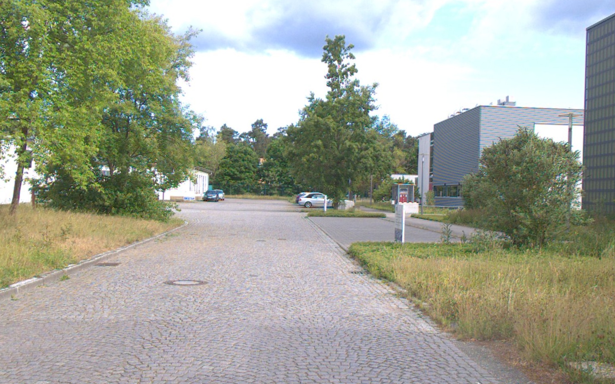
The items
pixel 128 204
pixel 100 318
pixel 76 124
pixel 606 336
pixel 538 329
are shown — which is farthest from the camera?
pixel 128 204

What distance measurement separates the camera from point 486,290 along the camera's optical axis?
9.10 meters

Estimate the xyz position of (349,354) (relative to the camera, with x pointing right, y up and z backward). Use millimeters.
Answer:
(399, -1493, -6723)

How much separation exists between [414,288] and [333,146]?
143 ft

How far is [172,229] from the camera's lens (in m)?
27.2

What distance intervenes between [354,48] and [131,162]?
33928 millimetres

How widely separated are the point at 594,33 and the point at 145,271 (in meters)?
31.7

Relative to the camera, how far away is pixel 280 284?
12380mm

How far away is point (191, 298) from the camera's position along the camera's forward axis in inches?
405

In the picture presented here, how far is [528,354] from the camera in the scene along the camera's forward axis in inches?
268

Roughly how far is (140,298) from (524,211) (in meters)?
11.4

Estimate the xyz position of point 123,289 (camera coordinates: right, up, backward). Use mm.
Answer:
(-3004, -1514, -11327)

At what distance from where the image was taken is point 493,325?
7890 mm

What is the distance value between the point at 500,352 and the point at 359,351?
1450 millimetres

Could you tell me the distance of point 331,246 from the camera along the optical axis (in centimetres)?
2242

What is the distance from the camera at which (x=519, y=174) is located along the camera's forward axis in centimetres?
1781

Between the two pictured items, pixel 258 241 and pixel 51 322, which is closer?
pixel 51 322

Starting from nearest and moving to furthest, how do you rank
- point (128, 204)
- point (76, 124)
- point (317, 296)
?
point (317, 296), point (76, 124), point (128, 204)

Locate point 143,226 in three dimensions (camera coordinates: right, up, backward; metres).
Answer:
(-5.51, -1.12, -23.30)

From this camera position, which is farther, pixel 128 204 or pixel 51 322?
pixel 128 204

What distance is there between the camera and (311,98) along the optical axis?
186 ft

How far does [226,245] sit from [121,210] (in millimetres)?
7515

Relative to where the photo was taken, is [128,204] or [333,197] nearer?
[128,204]
